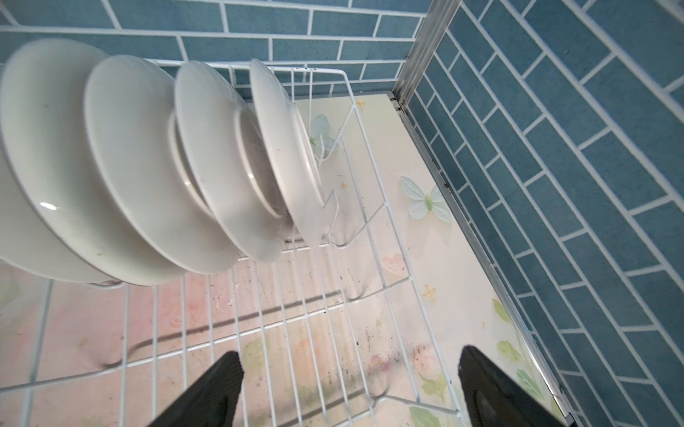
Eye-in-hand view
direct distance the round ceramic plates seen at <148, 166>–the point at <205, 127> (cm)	5.0
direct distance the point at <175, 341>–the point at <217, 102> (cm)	24.4
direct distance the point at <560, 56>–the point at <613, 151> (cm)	13.4
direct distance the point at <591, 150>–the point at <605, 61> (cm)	9.4
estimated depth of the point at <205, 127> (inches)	7.5
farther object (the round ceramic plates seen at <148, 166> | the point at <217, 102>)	point at <217, 102>
